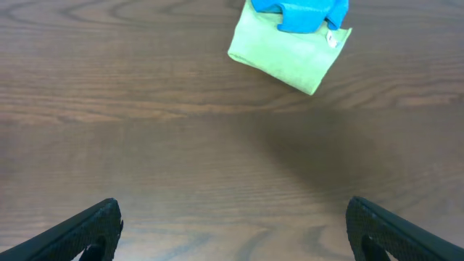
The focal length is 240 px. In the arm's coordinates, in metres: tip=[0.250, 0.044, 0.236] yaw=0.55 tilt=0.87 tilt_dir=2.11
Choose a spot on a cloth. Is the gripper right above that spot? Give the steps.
Cloth: at (295, 56)
Going straight down, the gripper lands at: (226, 232)
Offset right in the image ≈ 0.118 m
Offset up in the image ≈ 0.288 m
Image right, in the arm's axes = (cos(yaw), sin(yaw)) = (cos(0.55), sin(0.55)) = (0.853, 0.523)
Image up, in the arm's axes = (-sin(yaw), cos(yaw)) = (-0.523, 0.853)
Move = offset right · image right + offset up · image up = 0.118 · (0.853, 0.523) + 0.288 · (-0.523, 0.853) = (-0.050, 0.307) m
New position = tip + move = (0.250, 0.044) + (-0.050, 0.307) = (0.200, 0.351) m
Distance to move = √((-0.050)² + 0.307²) = 0.311 m
Lined up (within 0.02 m)? 0.311 ≥ 0.02, so no
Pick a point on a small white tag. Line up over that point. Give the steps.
Small white tag: at (332, 42)
Going straight down, the gripper lands at: (226, 232)
Offset right in the image ≈ 0.195 m
Offset up in the image ≈ 0.334 m
Image right, in the arm's axes = (cos(yaw), sin(yaw)) = (cos(0.55), sin(0.55)) = (0.853, 0.523)
Image up, in the arm's axes = (-sin(yaw), cos(yaw)) = (-0.523, 0.853)
Move = offset right · image right + offset up · image up = 0.195 · (0.853, 0.523) + 0.334 · (-0.523, 0.853) = (-0.008, 0.387) m
New position = tip + move = (0.250, 0.044) + (-0.008, 0.387) = (0.242, 0.431) m
Distance to move = √((-0.008)² + 0.387²) = 0.387 m
Lined up already (within 0.02 m)? 0.387 ≥ 0.02, so no
